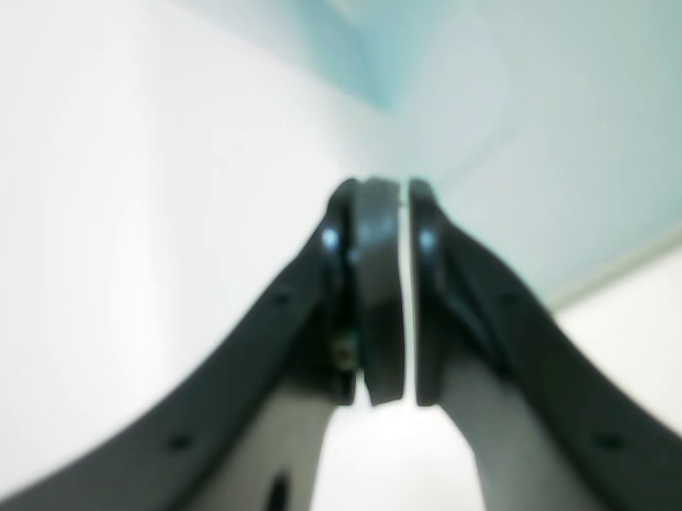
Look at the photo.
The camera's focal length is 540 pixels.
does point 152,47 exceed 0.4 m in distance from the camera
True or false?
false

depth from camera for point 519,245
0.283 m

Determine whether the white tabletop at 20,201 is positioned at a distance of less than 0.13 m from the camera. True or false?
false

